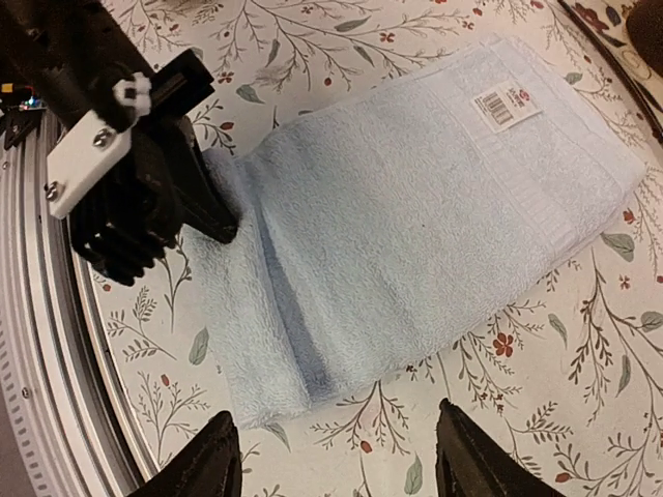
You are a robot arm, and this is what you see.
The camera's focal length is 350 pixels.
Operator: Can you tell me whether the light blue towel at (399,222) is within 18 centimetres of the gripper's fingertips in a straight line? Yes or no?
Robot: Yes
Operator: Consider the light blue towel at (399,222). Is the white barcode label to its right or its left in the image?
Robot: Right
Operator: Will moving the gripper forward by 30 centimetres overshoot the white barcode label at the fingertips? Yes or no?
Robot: Yes
